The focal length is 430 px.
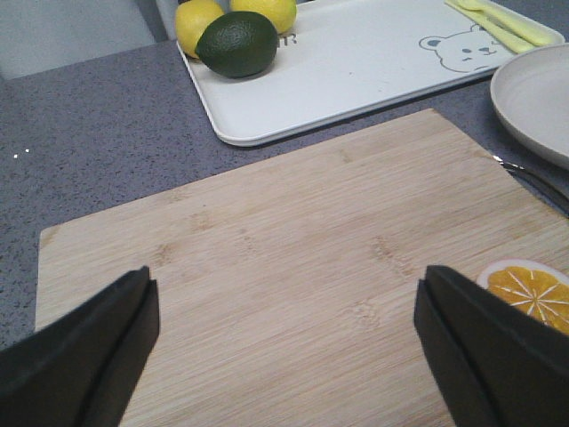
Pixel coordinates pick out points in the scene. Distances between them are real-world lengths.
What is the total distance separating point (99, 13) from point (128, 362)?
547 mm

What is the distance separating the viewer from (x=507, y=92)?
39.3 cm

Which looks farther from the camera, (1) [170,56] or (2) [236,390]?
(1) [170,56]

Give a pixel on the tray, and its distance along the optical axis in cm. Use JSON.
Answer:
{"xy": [356, 70], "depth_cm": 47.1}

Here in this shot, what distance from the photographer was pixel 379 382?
8.65 inches

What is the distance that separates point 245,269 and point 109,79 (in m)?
0.351

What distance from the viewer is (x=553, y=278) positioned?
0.249 metres

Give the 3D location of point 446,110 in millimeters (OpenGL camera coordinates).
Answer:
(149, 76, -403)

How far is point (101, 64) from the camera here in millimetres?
549

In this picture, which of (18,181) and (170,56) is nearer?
(18,181)

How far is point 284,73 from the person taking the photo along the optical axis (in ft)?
1.592

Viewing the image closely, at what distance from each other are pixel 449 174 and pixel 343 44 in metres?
0.261

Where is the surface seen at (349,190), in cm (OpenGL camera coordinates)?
(4.8, 0.2, -32.2)

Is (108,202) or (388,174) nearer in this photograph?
(388,174)

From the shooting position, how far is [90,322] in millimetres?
80

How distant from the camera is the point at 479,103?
1.334ft

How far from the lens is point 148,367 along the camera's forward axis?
0.773ft

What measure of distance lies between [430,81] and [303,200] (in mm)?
212
